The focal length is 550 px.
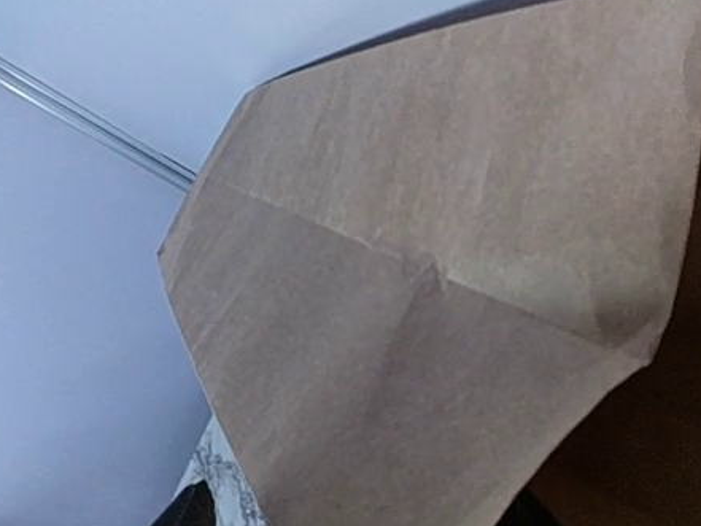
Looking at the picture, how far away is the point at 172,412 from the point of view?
869 millimetres

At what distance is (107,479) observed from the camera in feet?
2.703

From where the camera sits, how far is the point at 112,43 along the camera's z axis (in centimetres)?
43.4

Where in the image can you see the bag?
(487, 255)

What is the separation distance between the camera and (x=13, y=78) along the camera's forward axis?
701 millimetres

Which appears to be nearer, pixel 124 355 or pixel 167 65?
pixel 167 65

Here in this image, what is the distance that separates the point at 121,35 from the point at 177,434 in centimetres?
68.0

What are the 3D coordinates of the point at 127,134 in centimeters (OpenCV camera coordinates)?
(-34.0, -19.4, 77.5)

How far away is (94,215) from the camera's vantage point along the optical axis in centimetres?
79.5

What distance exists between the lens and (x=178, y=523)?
78 millimetres

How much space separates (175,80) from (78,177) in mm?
428

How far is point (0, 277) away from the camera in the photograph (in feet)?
2.409

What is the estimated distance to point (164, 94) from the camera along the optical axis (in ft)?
1.661

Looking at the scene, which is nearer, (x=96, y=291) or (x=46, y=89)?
(x=46, y=89)

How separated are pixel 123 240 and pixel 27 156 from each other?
205 millimetres

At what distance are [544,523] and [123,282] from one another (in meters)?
0.841

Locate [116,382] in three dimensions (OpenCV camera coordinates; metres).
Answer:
(-0.378, 0.197, 0.825)
